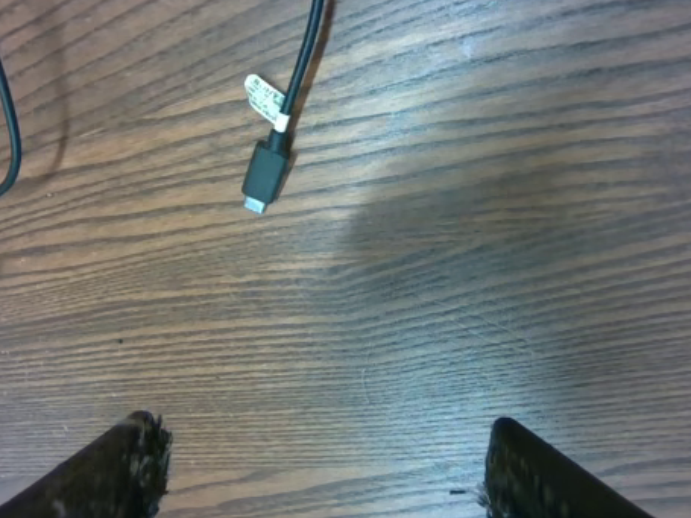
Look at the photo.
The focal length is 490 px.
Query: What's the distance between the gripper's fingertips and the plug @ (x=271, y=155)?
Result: roughly 107 mm
